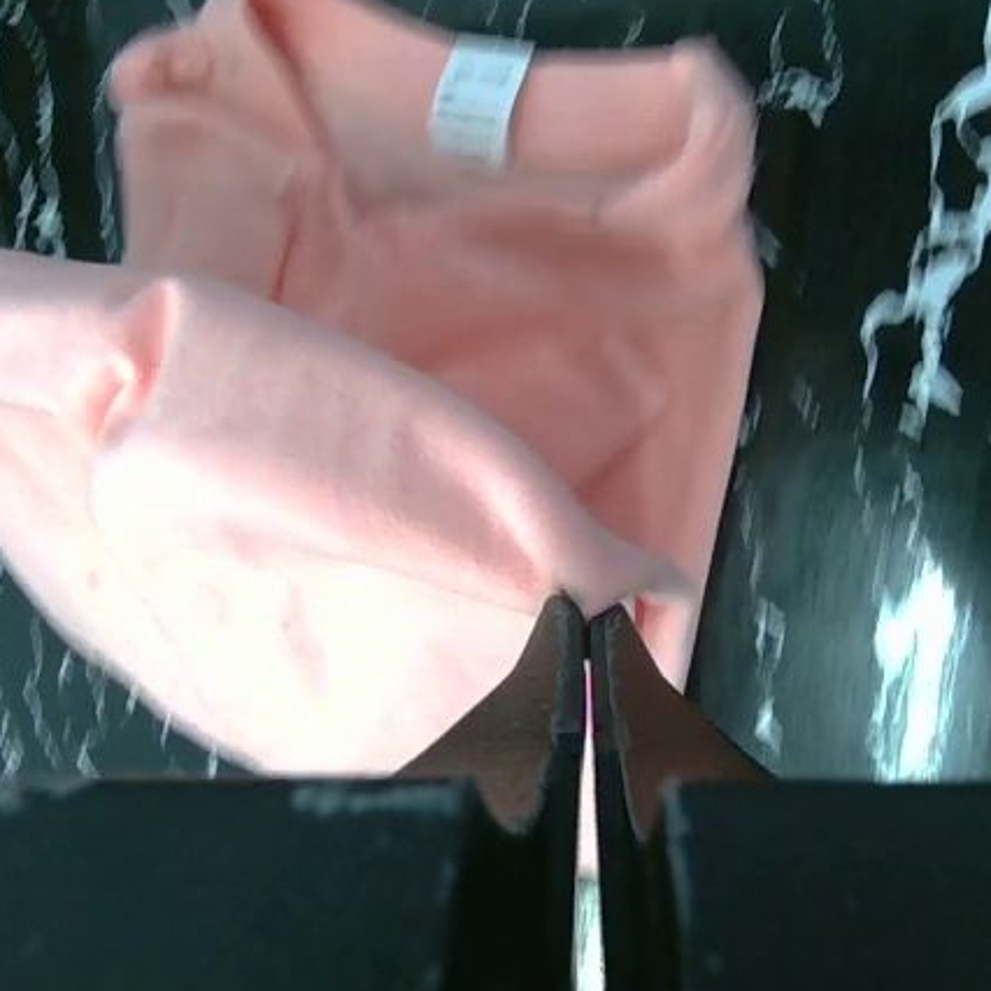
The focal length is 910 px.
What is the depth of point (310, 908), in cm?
3.1
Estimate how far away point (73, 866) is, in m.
0.03
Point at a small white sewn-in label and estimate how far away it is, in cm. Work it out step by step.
Position in the image: (482, 77)
Edge pixels: (463, 156), (491, 38)
Span in the image = sqrt((491 - 463)**2 + (156 - 38)**2) = 121 px
True span ~ 3.3 cm
Distance = focal length * true span / span in the image = 910 * 3.3 / 121 = 24.8 cm
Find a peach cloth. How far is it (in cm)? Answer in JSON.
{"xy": [410, 480], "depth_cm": 16.2}
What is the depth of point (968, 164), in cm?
22.2
